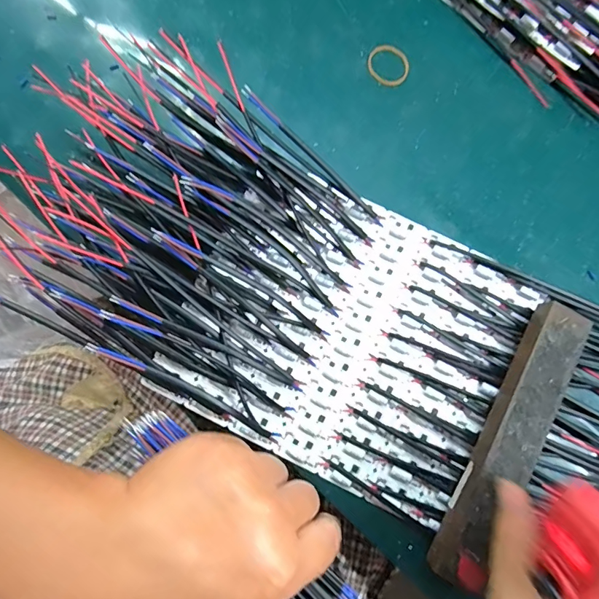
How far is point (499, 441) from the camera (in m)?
0.26
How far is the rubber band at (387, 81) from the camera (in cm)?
34.9
